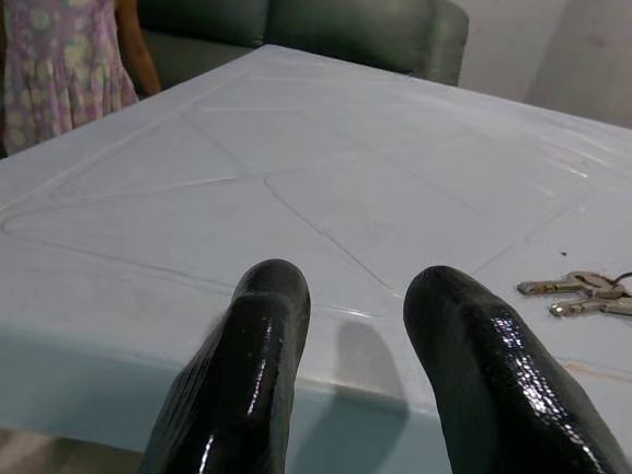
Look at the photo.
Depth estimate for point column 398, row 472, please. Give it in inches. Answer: 4.9 in.
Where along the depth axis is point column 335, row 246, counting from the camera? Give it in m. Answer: 0.187 m or so.
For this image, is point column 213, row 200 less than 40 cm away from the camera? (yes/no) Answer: yes
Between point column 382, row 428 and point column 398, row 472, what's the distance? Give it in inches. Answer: Looks like 0.7 in.
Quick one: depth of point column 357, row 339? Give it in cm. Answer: Roughly 13.7 cm from the viewpoint.
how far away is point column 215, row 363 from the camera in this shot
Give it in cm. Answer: It's about 6.4 cm away.
